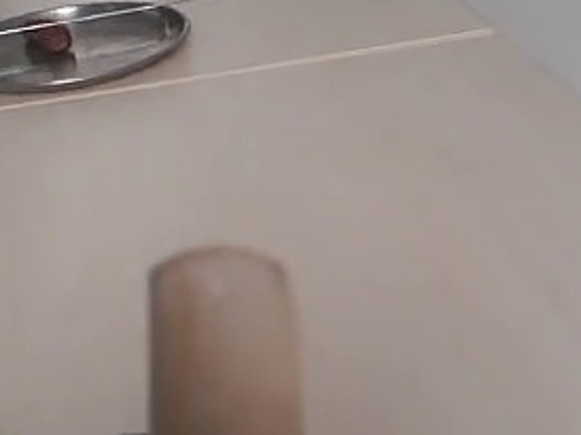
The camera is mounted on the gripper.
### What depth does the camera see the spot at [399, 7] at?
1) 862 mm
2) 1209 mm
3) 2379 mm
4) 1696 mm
1

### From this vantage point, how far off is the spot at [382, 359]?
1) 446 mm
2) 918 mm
1

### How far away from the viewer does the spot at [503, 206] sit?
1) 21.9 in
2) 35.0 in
1

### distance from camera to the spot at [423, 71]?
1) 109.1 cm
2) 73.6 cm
2

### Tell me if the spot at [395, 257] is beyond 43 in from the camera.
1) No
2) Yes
1

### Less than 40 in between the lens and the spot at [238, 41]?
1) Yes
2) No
1

